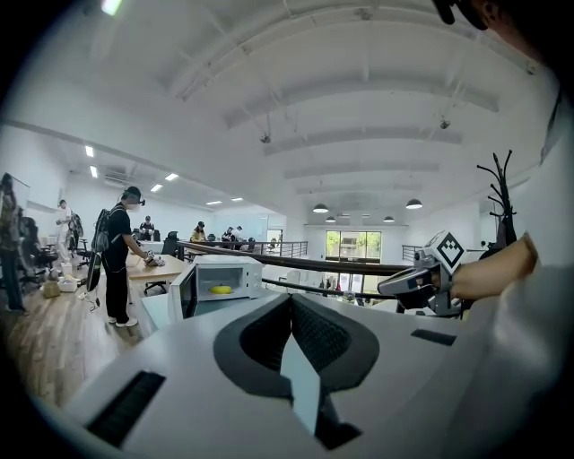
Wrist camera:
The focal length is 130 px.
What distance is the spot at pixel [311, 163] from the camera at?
Roughly 410.3 cm.

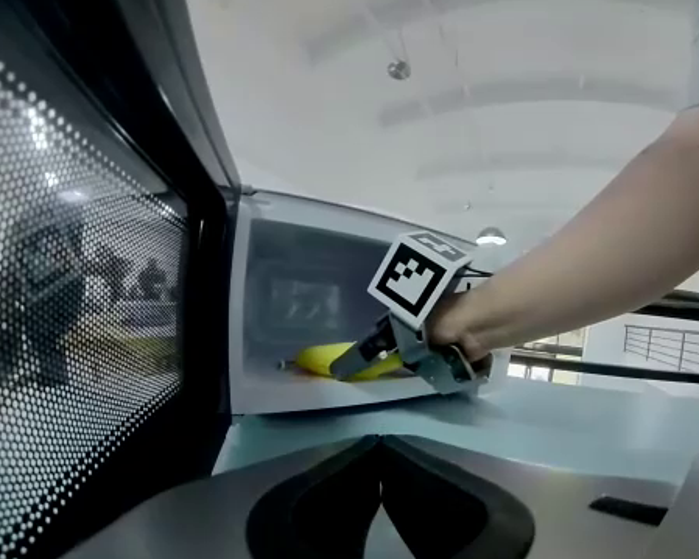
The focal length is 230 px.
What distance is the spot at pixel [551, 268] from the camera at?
Roughly 14.5 cm.

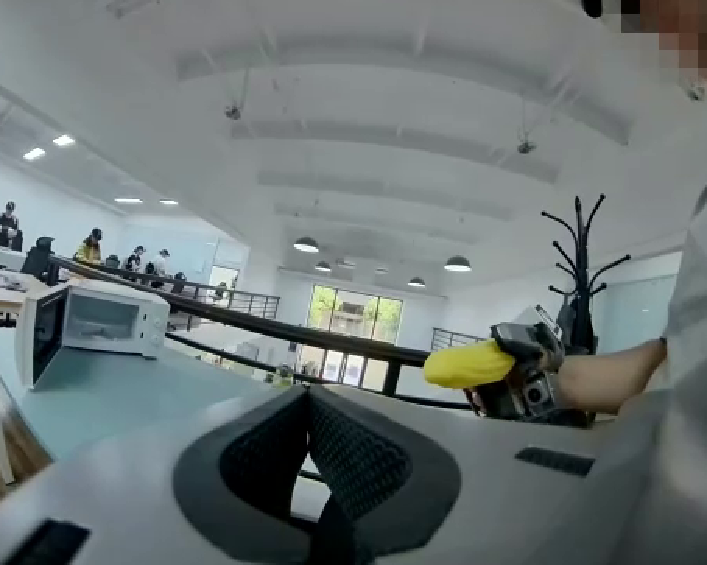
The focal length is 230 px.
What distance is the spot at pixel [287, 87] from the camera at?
Roughly 239.3 cm.

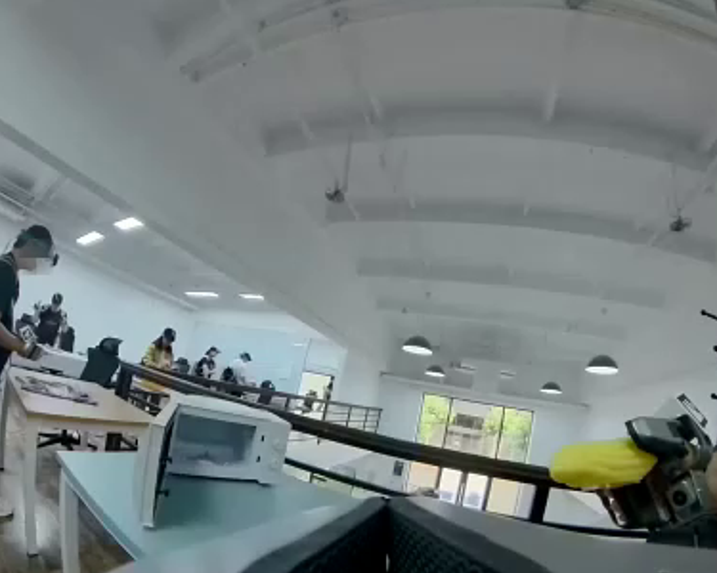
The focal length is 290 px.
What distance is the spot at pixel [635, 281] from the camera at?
Roughly 343.4 cm.

